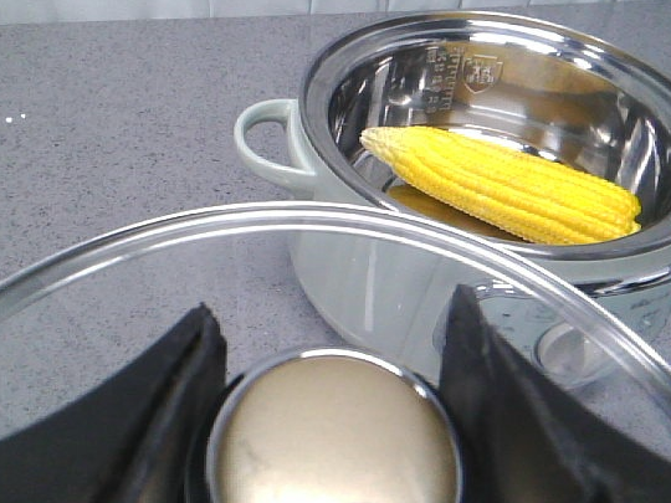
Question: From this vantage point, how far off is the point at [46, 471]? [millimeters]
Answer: It's roughly 69 millimeters from the lens.

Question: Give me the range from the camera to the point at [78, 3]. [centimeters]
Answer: I'd say 64.4 centimeters.

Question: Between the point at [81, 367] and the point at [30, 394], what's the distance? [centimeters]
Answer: Straight line: 2.8 centimeters.

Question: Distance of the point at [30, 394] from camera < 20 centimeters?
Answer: No

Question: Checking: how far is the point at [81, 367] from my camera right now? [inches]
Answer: The depth is 14.0 inches.

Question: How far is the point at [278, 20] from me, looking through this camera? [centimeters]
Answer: Depth: 68.9 centimeters.

